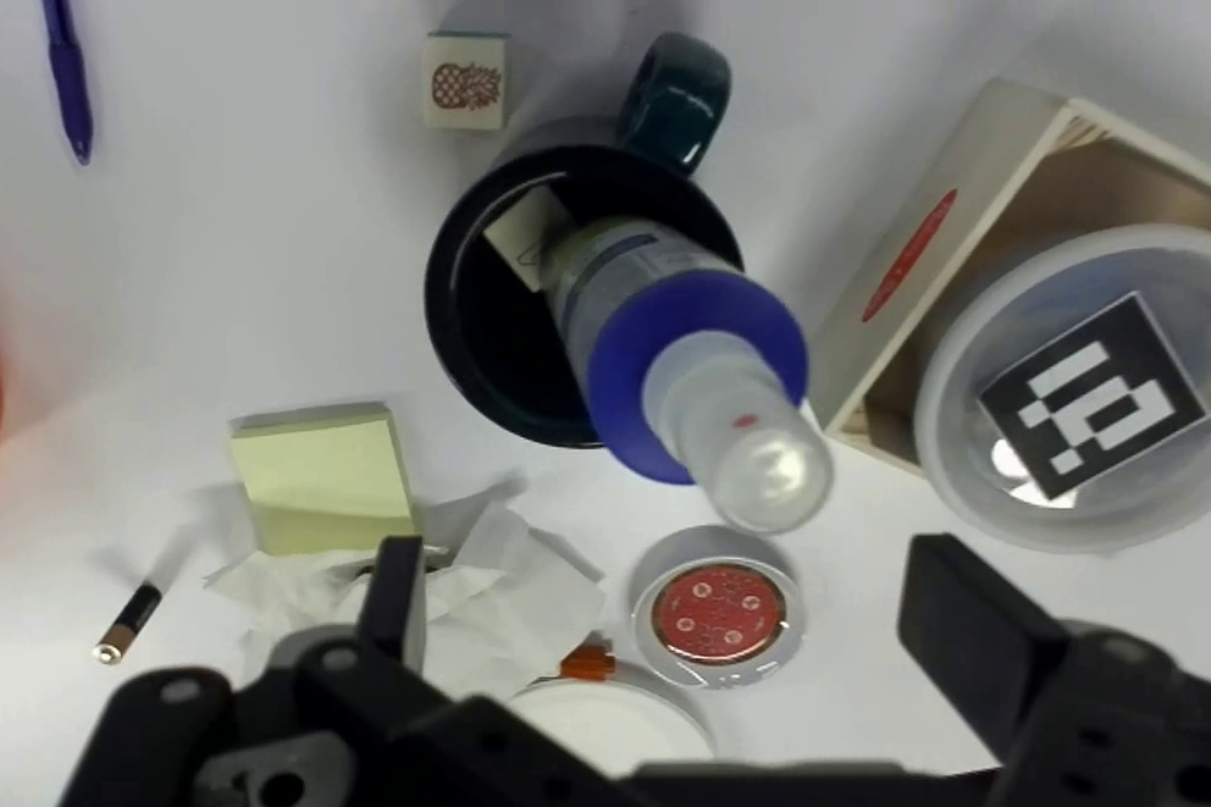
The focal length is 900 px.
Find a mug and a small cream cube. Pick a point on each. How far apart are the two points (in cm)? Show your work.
Mug: pixel (614, 166), depth ≈ 26.5 cm
Small cream cube: pixel (468, 56), depth ≈ 31.0 cm
Offset in the image plane ≈ 6.9 cm
Depth offset = 31.0 - 26.5 = 4.5 cm
Total distance = sqrt(offset in the image plane^2 + depth offset^2) = sqrt(6.9^2 + 4.5^2) = 8.2 cm
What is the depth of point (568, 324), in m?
0.244
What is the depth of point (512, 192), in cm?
27.3
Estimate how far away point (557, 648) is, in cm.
44.4
